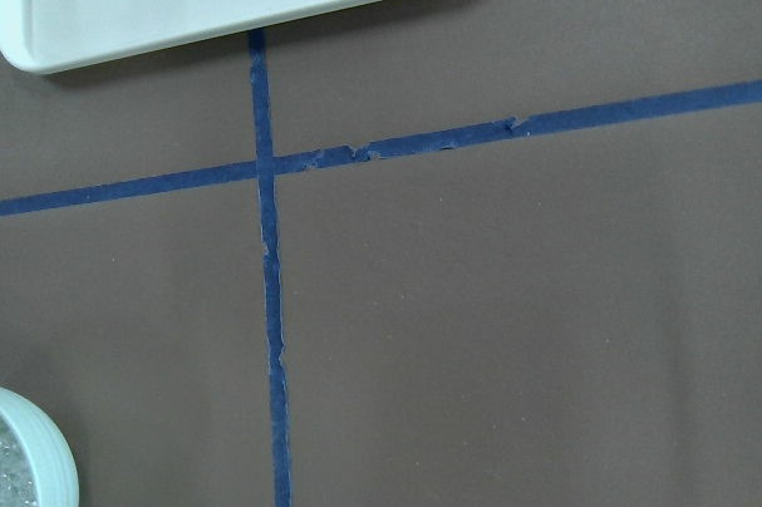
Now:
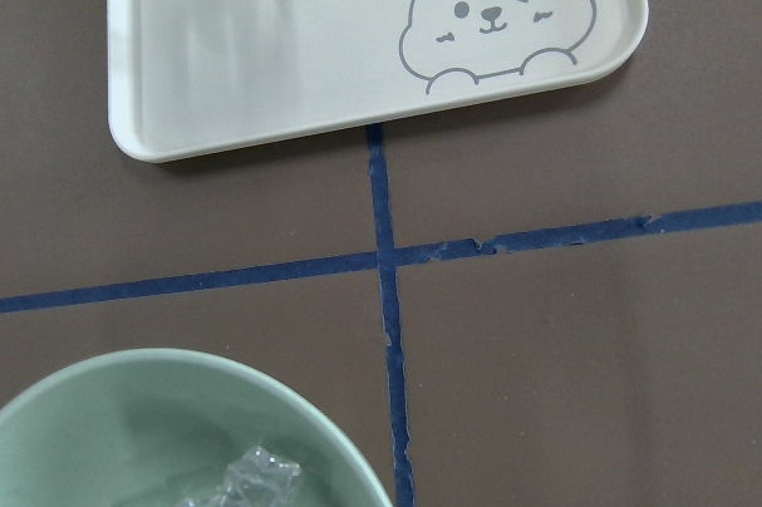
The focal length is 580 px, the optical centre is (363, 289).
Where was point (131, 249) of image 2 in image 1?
[21, 164]
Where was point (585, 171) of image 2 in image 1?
[457, 75]
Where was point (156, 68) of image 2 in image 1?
out of view
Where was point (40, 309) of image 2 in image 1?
out of view
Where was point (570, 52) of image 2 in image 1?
out of view
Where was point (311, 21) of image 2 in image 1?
out of view
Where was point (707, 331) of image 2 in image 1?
[567, 233]
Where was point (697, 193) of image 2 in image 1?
[563, 95]
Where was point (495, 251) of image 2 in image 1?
[369, 158]
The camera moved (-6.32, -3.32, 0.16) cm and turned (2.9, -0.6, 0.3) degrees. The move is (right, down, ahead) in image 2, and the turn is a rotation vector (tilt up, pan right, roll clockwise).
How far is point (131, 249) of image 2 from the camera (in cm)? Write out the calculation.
In image 1: (21, 164)
Lens distortion: small
Without the rotation = (21, 164) rotated by (-2.9, 0.6, -0.3) degrees = (32, 197)
Disparity in x = 32 - 131 = -99 px
Pixels from centre = 32 - 363 = -331 px
Depth = (focal length · move right - pixels from centre · move ahead) / disparity = (580 · (-6.32) - (-331) · 0.16) / (-99) = (-3665.6 - (-52.96)) / (-99) = -3612.64 / (-99) = 36.5 cm
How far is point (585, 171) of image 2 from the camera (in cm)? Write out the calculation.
In image 1: (457, 75)
Lens distortion: small
Without the rotation = (457, 75) rotated by (-2.9, 0.6, -0.3) degrees = (461, 107)
Disparity in x = 461 - 585 = -124 px
Pixels from centre = 461 - 363 = 98 px
Depth = (focal length · move right - pixels from centre · move ahead) / disparity = (580 · (-6.32) - 98 · 0.16) / (-124) = (-3665.6 - 15.68) / (-124) = -3681.28 / (-124) = 29.7 cm
